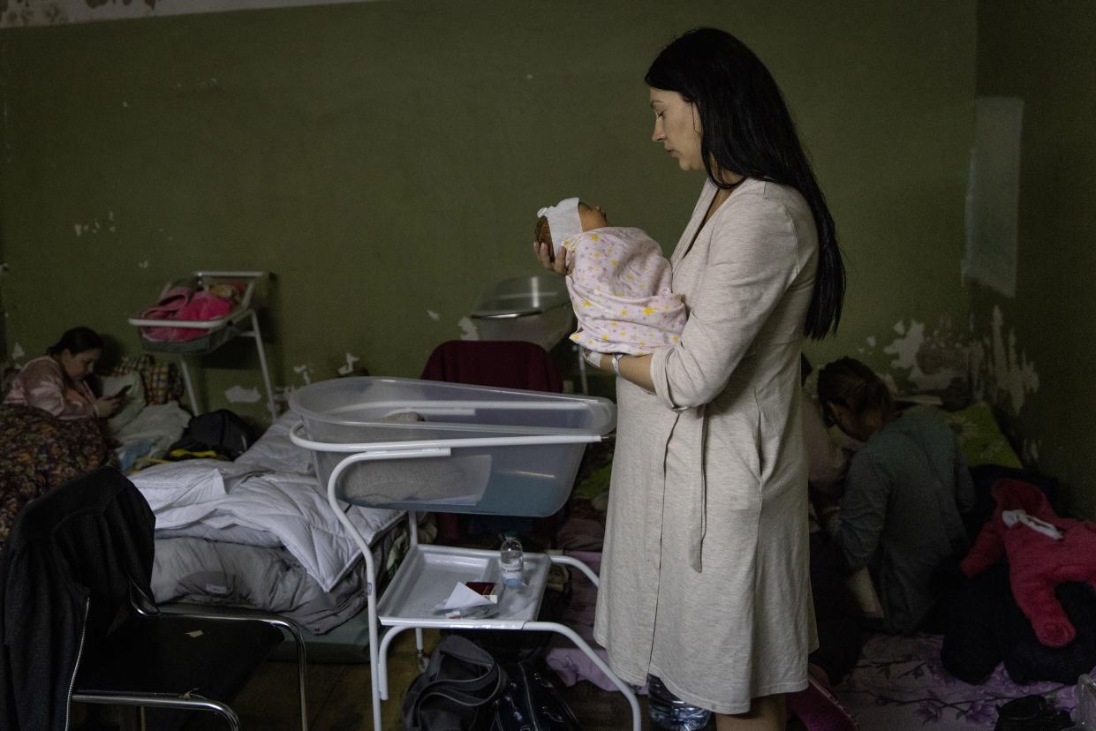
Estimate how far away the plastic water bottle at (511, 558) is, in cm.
237.5
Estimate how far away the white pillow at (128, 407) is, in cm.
459.8
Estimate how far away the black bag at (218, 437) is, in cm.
418.8
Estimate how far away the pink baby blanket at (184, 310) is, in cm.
416.4
